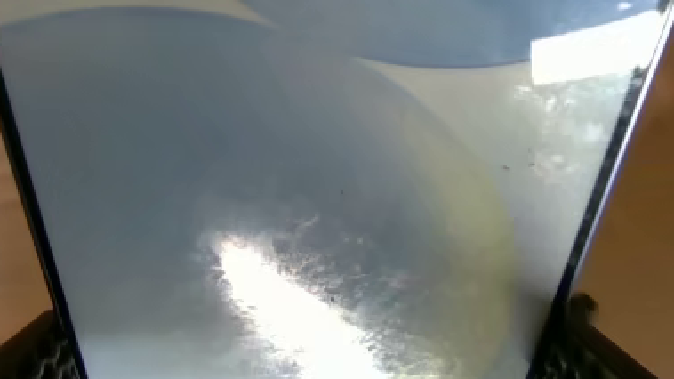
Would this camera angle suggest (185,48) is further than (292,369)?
No

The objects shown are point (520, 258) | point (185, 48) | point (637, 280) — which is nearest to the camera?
point (185, 48)

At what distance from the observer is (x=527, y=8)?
0.200 feet

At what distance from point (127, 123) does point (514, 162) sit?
47 mm

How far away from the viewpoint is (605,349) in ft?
0.268

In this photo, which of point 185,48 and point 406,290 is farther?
point 406,290

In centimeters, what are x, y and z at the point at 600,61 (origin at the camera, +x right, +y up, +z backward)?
(2.9, 1.4, -6.5)

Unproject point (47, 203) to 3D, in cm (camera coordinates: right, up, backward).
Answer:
(-3.7, -0.2, -7.1)

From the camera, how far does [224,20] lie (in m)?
0.059

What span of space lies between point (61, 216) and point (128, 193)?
0.010 meters

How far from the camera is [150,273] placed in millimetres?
79

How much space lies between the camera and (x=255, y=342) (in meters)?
0.089

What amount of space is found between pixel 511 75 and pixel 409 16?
0.014 metres

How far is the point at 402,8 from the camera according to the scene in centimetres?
6.0

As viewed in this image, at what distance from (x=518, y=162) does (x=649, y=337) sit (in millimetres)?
972

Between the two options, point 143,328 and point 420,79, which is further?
point 143,328

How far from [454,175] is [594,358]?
0.102 ft

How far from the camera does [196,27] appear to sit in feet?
0.195

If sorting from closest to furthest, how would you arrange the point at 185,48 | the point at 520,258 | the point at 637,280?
the point at 185,48, the point at 520,258, the point at 637,280

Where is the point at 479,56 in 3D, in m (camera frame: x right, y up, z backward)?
(0.015, 0.015, -0.064)

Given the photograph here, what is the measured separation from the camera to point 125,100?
64 millimetres

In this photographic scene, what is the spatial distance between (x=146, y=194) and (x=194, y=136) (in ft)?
0.036

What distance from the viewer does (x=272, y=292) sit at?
83 millimetres
